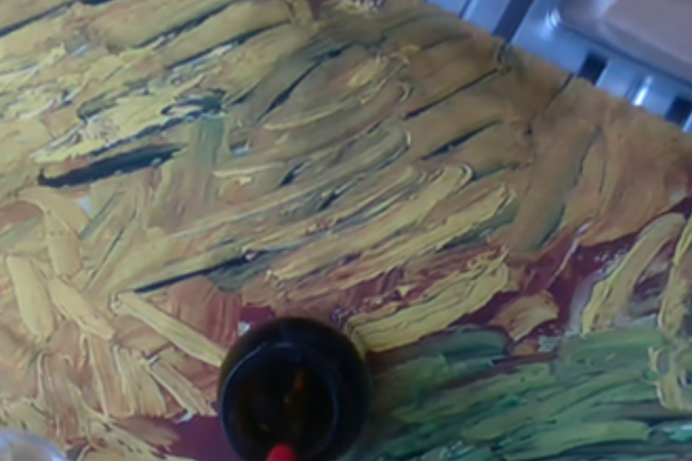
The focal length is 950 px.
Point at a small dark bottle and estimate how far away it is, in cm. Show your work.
Pixel: (295, 392)
Edge pixels: (219, 394), (369, 394)
Apparent span = 369 - 219 = 150 px
Actual span ≈ 5.3 cm
Depth = focal length × actual span / apparent span = 950 × 5.3 / 150 = 33.6 cm
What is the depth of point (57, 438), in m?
0.412
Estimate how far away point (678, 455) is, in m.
0.393
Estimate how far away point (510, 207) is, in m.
0.401
